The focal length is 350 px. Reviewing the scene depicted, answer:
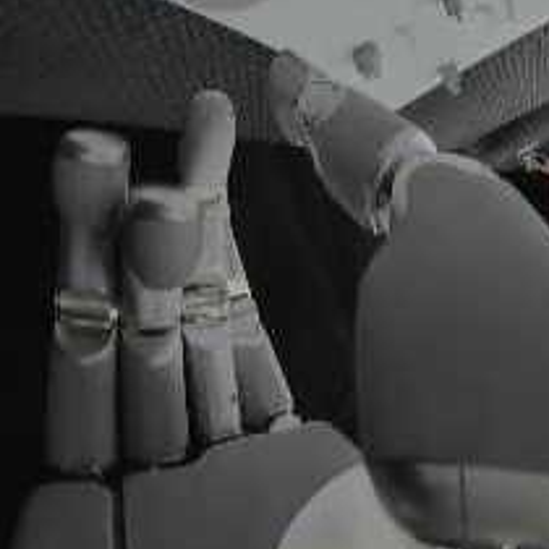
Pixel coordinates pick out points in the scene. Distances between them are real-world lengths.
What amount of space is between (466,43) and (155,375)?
13.74 inches

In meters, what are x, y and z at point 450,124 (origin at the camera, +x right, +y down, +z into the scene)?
(0.298, -0.199, 0.525)

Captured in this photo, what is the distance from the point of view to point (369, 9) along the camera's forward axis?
20.7 centimetres

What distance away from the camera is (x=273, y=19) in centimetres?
19.7

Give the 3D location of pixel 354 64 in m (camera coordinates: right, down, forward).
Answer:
(0.067, -0.142, 0.271)

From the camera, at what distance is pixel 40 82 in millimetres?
180

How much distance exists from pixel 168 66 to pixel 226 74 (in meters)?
0.046

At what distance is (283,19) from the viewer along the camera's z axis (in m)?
0.199

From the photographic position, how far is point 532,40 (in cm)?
30.2

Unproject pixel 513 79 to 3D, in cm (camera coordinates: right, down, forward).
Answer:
(34.6, -21.9, 40.3)

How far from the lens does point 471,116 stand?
52.1cm

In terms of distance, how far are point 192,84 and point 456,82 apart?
0.260 meters

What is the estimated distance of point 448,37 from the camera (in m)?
0.262

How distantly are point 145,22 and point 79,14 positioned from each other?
0.123 ft

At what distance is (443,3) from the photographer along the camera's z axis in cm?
21.3

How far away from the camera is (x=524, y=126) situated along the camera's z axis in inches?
44.67

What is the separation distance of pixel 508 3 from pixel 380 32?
0.400 ft

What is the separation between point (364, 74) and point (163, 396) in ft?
0.800
